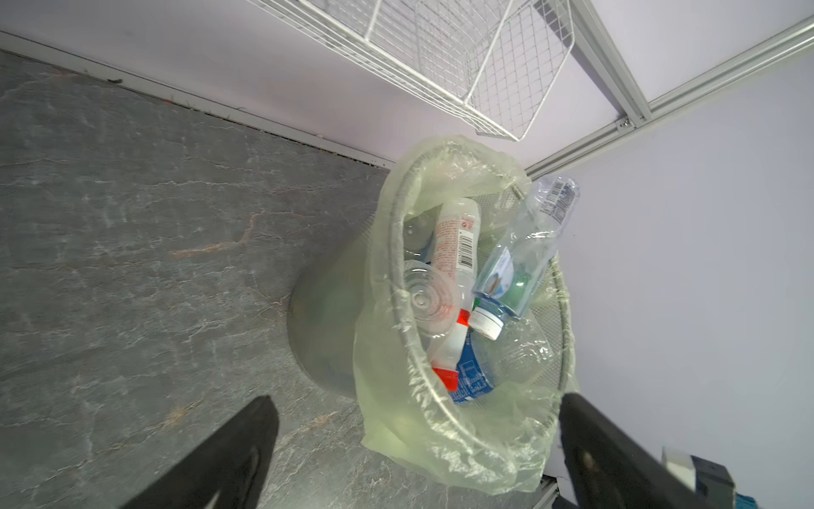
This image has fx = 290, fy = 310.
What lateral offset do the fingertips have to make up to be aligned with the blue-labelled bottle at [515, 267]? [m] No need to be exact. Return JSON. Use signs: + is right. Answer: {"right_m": 0.11}
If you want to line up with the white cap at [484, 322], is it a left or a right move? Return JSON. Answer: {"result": "right"}
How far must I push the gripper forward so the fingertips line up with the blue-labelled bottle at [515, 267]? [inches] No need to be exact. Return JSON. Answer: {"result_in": 8}
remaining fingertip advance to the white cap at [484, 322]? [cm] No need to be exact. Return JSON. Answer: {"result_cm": 16}
